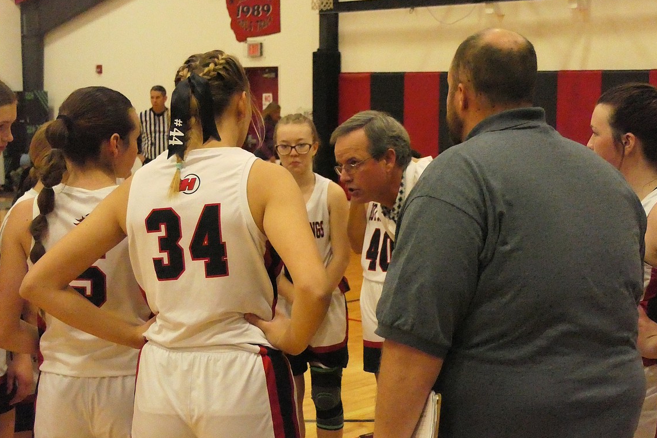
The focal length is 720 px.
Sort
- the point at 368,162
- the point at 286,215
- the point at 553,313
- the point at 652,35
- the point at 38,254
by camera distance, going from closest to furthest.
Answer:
the point at 553,313 < the point at 286,215 < the point at 38,254 < the point at 368,162 < the point at 652,35

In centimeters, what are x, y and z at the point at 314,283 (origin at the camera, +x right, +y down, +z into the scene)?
(-3, 16, 181)

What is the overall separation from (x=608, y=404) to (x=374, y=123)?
1976 millimetres

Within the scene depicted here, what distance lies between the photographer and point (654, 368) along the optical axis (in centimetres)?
239

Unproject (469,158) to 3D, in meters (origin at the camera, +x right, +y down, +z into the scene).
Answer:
(0.30, -0.13, 1.52)

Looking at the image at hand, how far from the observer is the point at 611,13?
808cm

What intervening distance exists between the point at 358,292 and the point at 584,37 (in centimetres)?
394

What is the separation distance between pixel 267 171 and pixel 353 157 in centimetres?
144

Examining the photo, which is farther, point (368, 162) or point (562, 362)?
point (368, 162)

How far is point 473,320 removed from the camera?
4.98ft

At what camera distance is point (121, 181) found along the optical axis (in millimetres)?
2536

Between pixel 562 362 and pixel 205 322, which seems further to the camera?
pixel 205 322

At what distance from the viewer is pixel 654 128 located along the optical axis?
2.41 meters

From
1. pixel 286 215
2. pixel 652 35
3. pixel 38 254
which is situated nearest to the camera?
pixel 286 215

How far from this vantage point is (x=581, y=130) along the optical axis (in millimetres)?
8414

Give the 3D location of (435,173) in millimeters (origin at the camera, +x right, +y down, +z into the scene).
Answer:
(227, -97, 1531)

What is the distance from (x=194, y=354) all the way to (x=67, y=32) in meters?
15.2

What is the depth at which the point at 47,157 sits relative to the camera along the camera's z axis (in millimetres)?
2262

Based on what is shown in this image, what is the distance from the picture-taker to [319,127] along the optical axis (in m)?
11.1

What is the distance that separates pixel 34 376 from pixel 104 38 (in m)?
13.3

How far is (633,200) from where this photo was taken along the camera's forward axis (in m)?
1.64

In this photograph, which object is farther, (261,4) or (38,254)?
(261,4)

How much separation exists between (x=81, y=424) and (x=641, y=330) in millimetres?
1770
